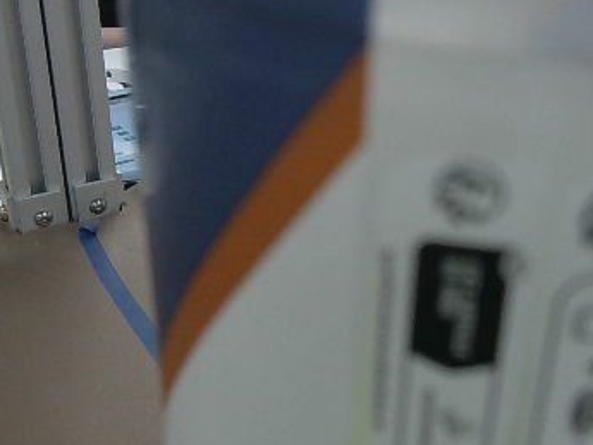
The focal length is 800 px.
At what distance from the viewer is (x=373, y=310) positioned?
13.2 cm

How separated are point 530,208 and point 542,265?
0.034 ft

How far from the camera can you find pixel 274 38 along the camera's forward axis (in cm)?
12.7

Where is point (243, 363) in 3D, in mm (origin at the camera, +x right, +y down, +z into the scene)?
(-10, 26, 150)

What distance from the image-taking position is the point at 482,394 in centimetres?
13.7

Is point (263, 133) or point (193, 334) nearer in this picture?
point (263, 133)

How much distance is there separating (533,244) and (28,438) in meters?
0.276

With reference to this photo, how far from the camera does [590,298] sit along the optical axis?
13.7cm

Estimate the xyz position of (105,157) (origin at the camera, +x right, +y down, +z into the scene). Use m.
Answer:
(-0.116, -0.040, 0.494)

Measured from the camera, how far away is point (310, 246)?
0.134m

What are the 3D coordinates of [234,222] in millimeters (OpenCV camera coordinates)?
(-11, 0, 142)

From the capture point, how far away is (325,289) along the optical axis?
13.4 centimetres

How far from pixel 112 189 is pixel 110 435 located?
0.197 metres

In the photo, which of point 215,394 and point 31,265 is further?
point 31,265

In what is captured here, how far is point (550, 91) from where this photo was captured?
12.5 centimetres

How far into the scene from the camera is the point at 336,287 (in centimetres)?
13.3

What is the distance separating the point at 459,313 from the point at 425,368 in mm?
11

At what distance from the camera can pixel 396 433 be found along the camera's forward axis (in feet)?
0.460

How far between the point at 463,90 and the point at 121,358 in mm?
301

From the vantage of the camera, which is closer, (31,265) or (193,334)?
(193,334)

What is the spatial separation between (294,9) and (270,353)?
0.060 meters

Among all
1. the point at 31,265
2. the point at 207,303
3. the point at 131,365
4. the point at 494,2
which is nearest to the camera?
the point at 494,2

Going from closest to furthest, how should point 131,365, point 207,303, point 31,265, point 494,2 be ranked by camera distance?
1. point 494,2
2. point 207,303
3. point 131,365
4. point 31,265
